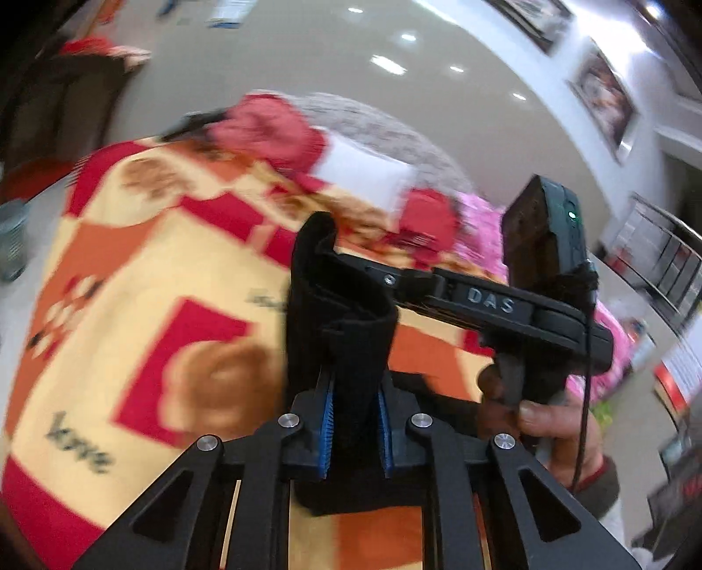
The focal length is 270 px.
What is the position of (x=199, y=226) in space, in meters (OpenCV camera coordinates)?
(-0.169, -0.076, 0.267)

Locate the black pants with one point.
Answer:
[342,316]

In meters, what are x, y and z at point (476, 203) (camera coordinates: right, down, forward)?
(0.508, -0.364, 0.966)

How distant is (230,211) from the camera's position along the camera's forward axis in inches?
11.45

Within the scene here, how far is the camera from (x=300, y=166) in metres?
0.747

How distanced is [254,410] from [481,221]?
3.482 ft

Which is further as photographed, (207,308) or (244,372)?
(207,308)

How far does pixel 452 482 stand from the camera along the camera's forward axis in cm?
5.1

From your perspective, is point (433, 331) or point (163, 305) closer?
point (163, 305)

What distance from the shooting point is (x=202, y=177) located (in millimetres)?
467

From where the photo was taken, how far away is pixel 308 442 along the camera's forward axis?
7.1 cm

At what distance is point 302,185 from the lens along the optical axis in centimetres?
72.0

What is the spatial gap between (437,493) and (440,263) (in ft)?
3.012

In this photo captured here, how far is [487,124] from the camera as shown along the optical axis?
1.019 m

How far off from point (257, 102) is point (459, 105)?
896 mm

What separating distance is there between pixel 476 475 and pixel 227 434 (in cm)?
15.6

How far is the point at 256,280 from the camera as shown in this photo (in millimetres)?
284

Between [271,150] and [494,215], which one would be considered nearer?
[271,150]
